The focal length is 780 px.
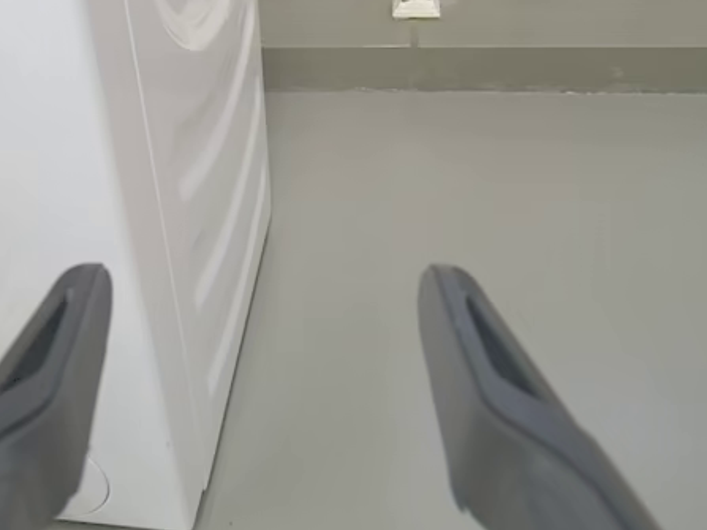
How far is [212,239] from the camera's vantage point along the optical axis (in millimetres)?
571

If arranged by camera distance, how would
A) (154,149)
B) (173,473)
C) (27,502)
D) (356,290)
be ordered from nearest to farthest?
(27,502), (154,149), (173,473), (356,290)

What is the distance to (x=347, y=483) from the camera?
0.63 metres

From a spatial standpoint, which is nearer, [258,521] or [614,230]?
[258,521]

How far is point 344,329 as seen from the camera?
2.472ft

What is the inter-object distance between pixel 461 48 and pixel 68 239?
0.81 m

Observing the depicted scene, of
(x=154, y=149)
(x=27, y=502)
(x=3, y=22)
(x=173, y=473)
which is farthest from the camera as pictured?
(x=173, y=473)

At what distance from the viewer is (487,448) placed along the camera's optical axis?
88 millimetres

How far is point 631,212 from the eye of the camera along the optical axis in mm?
897

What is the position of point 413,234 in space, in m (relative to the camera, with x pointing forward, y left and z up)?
(0.864, -0.060, 0.032)

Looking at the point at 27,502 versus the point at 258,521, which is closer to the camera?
the point at 27,502

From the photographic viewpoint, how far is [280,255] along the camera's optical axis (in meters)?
0.83

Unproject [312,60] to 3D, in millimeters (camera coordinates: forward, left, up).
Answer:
(1096, 60, 288)

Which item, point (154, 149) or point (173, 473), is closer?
point (154, 149)

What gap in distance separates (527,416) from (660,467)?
2.013 feet

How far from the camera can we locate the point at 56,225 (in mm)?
382

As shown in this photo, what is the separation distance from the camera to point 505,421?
8.5 cm

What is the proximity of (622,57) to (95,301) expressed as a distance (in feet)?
3.61

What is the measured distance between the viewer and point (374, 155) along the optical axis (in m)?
0.99

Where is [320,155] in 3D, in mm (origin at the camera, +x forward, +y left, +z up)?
(993, 45, 137)

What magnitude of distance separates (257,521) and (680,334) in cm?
41.2

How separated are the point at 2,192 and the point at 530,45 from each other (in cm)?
86.8

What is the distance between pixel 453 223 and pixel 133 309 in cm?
52.2
